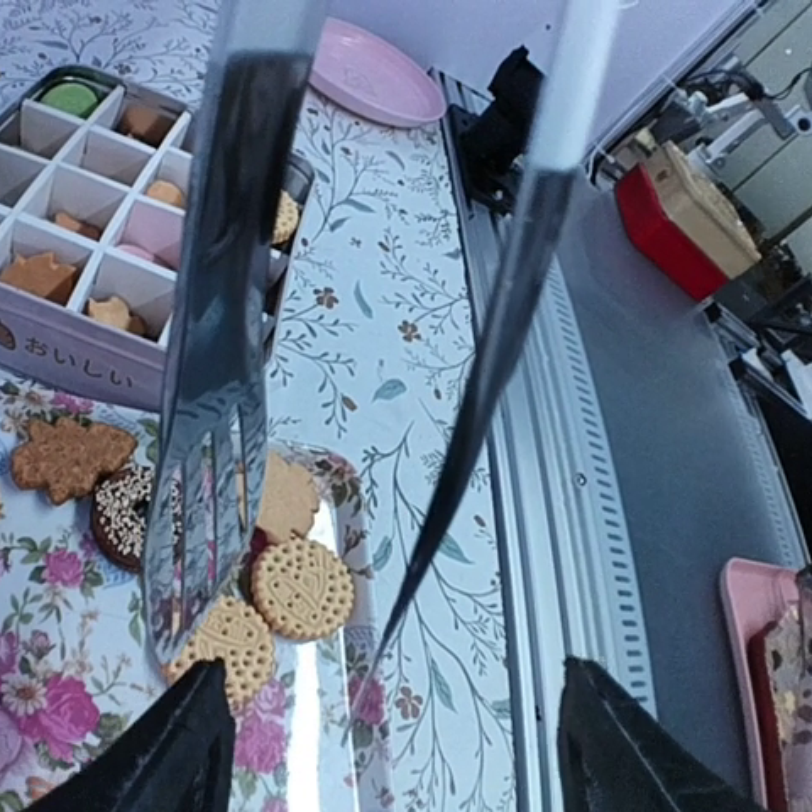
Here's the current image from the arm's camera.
Would a gripper entering from the right border of the photo reach the pale divided tin at x=43, y=161 sooner than one entering from the left border?
=> no
Measured horizontally, which side edge of the photo is a shorter distance from the floral tray at x=46, y=609: left or right?
=> left
